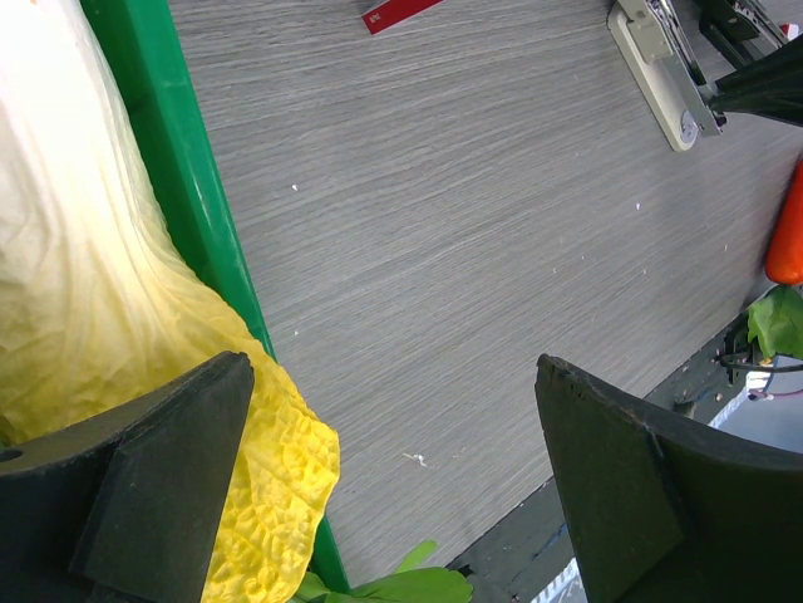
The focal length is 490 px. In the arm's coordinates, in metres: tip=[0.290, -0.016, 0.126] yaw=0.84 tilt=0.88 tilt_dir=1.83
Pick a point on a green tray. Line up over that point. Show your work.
Green tray: at (134, 30)
Going straight down, the gripper lands at: (264, 306)
Offset right in the image ≈ -0.056 m
Offset up in the image ≈ 0.097 m
Image right, in the arm's axes = (cos(yaw), sin(yaw)) = (cos(0.84), sin(0.84)) = (0.667, 0.745)
Image up, in the arm's axes = (-sin(yaw), cos(yaw)) = (-0.745, 0.667)
Move = offset right × image right + offset up × image up = -0.056 × (0.667, 0.745) + 0.097 × (-0.745, 0.667) = (-0.110, 0.023) m
New position = tip + move = (0.290, -0.016) + (-0.110, 0.023) = (0.180, 0.007) m
Distance to move = √((-0.110)² + 0.023²) = 0.112 m
Lined up before the move (within 0.02 m)? 0.112 ≥ 0.02, so no
